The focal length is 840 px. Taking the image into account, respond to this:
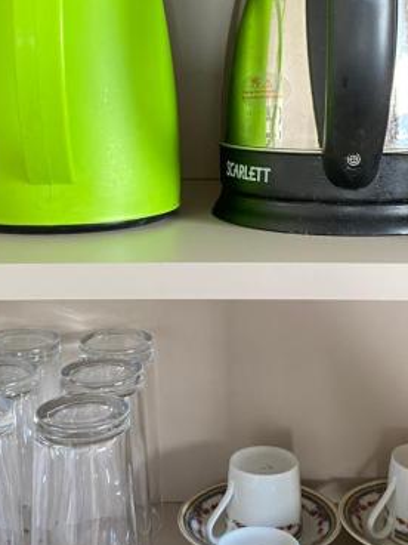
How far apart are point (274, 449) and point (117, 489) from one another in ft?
0.49

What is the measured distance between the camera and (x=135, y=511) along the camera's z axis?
0.75 metres

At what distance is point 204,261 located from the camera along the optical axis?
0.48 metres

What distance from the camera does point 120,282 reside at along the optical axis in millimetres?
483

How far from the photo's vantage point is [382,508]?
741 millimetres

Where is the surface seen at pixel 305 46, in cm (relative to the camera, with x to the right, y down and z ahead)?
(7, -14, 53)

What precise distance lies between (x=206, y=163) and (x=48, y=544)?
0.34 m

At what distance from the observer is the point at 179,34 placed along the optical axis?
0.75m

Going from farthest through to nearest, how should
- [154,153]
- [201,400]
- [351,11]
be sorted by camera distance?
[201,400], [154,153], [351,11]

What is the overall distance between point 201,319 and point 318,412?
0.14 meters

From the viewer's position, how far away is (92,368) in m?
0.69

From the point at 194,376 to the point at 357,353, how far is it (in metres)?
0.15

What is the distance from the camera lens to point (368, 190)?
54 centimetres

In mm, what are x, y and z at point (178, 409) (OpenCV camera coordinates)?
(-24, 128, 826)

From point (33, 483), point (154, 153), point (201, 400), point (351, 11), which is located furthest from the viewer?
point (201, 400)

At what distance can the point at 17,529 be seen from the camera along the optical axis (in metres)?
0.70

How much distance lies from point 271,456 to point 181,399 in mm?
109

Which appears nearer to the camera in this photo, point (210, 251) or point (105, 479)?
point (210, 251)

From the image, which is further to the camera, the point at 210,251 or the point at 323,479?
the point at 323,479

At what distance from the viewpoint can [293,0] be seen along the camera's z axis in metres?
0.54

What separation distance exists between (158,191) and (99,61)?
98mm

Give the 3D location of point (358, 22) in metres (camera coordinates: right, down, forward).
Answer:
(0.09, -0.15, 0.49)

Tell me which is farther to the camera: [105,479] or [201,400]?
[201,400]
